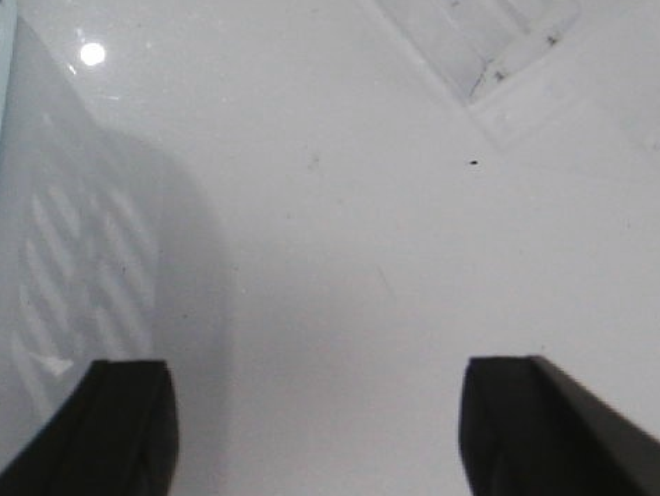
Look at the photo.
| the spot at pixel (451,269) rearward offset from the spot at pixel (107,404) | 8 inches |
| the spot at pixel (315,82) depth (from camera) | 13 inches |
| closest between the spot at pixel (624,29) and the spot at pixel (649,431) | The spot at pixel (649,431) |
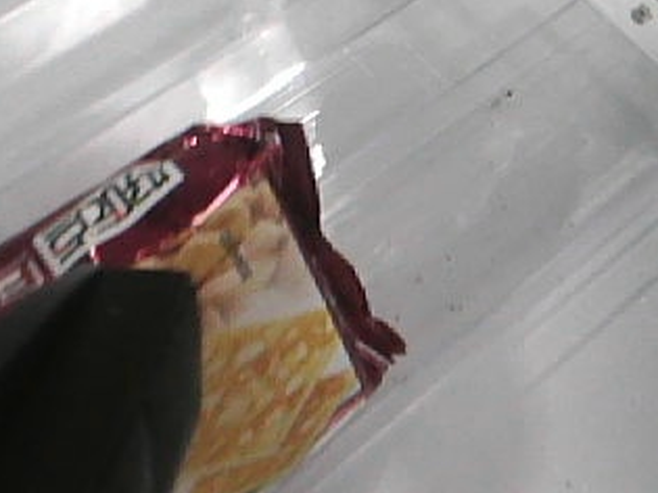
| the spot at pixel (514,143) depth (from camera) | 16 inches |
| closest between the spot at pixel (448,97) and the spot at pixel (343,324) | The spot at pixel (343,324) |
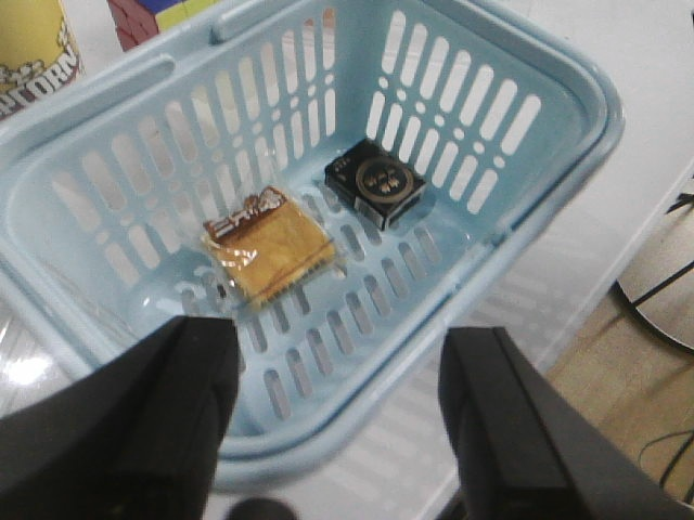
| the spot at pixel (355,408) depth (from camera) | 8 inches |
| closest between the spot at pixel (374,431) and the spot at pixel (79,304) | The spot at pixel (79,304) |
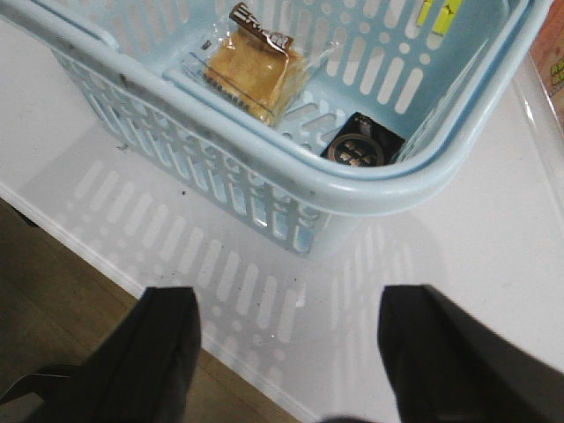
| the spot at pixel (49,120) depth (from camera) | 16 inches |
| closest between the spot at pixel (487,16) and the spot at pixel (408,38) | The spot at pixel (487,16) |
